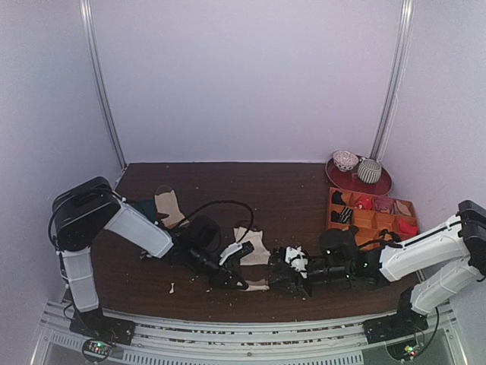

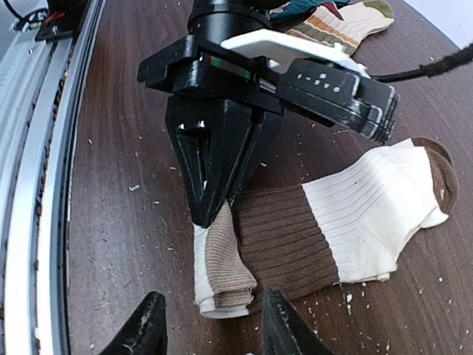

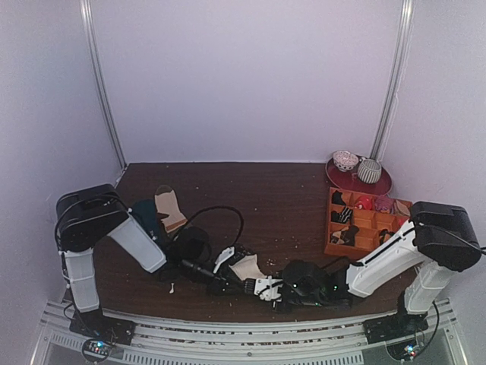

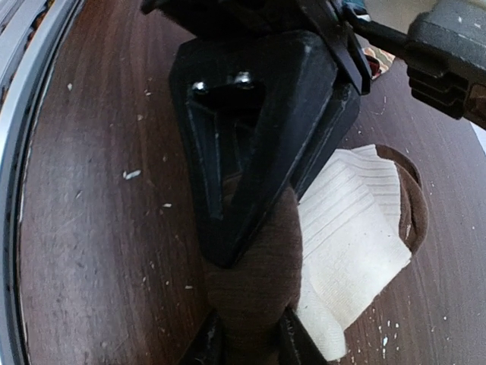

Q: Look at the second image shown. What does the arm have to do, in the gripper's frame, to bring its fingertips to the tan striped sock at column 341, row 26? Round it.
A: 0.19 metres right, 0.12 metres up and 0.34 metres forward.
